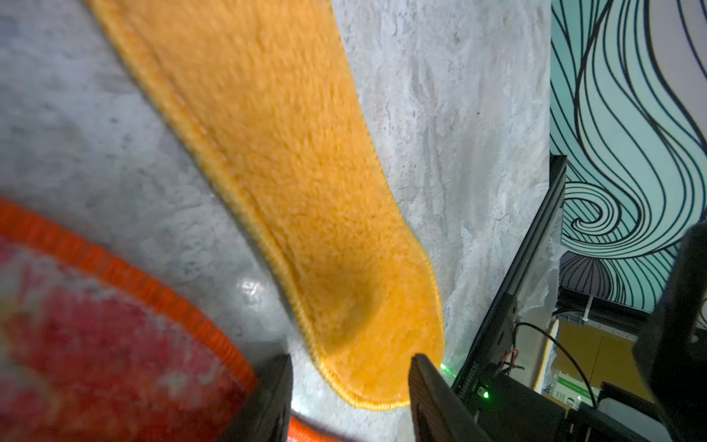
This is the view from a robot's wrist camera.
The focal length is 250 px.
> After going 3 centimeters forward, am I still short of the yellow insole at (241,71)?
No.
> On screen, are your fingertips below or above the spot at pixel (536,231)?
Below.
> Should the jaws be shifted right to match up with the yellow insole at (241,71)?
No.
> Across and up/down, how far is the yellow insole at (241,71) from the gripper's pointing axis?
2.9 centimeters to the left / 9.3 centimeters up.
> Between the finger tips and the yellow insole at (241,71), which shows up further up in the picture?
The yellow insole at (241,71).
